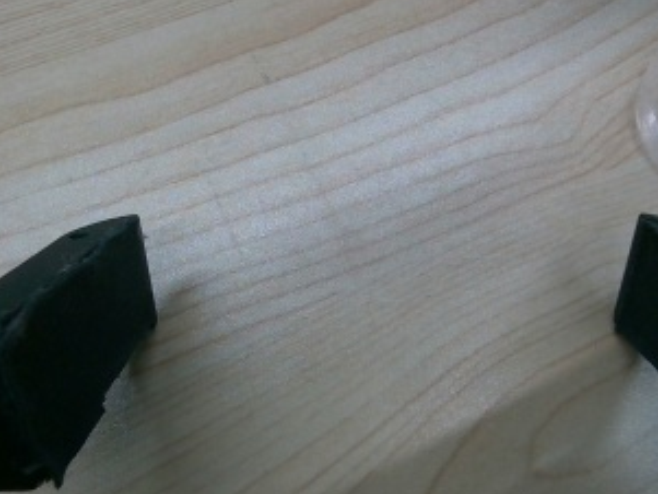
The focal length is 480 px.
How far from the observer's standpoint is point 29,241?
105 mm

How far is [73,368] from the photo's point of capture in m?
0.066

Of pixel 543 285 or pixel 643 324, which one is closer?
pixel 643 324

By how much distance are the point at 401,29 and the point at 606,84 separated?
0.055 meters

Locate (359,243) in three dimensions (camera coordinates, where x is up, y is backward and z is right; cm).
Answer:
(0.1, -10.4, 0.7)

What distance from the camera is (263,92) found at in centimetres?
11.8

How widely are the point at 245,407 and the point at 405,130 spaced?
2.83 inches

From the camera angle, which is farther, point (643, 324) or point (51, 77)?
point (51, 77)

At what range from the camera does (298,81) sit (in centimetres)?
12.0

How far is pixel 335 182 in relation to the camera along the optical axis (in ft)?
0.358

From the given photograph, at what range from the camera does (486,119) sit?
4.52 inches

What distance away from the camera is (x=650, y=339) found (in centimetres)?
7.8

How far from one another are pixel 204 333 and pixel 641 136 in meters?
0.112

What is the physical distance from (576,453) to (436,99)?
8.4cm

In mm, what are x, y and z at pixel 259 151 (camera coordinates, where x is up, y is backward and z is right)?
(22, -112, -16)

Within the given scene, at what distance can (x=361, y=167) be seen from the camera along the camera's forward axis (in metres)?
0.110

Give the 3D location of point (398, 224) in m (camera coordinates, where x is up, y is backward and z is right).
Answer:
(0.005, -0.105, 0.016)

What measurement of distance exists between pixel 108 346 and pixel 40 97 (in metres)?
0.079

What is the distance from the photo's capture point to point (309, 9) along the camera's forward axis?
0.421 ft

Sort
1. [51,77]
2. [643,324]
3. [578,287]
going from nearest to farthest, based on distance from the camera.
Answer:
[643,324], [578,287], [51,77]

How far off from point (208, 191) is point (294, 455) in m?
0.059

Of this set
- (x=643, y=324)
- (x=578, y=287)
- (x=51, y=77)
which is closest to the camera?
(x=643, y=324)

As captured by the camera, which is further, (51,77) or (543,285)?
(51,77)
